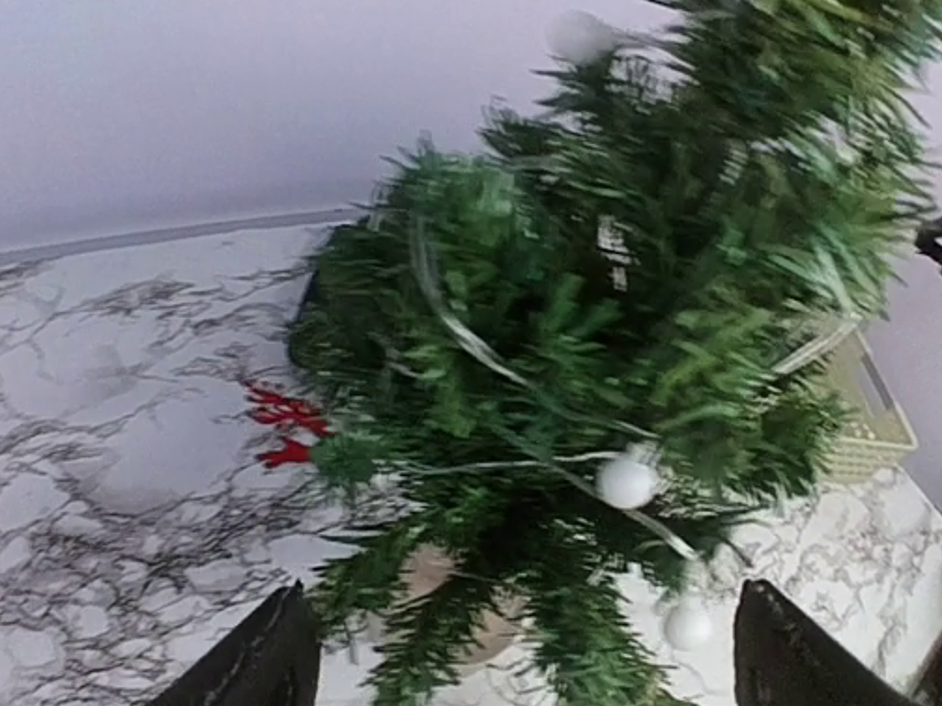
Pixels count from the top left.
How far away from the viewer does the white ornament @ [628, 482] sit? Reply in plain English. 16.4 centimeters from the camera.
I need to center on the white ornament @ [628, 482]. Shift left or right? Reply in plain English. right
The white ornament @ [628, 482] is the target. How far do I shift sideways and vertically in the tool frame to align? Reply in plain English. It's 2.9 centimeters to the right and 2.8 centimeters down in the gripper's frame.
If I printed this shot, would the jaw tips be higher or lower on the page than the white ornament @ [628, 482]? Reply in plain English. In the shot, the jaw tips appear lower than the white ornament @ [628, 482].
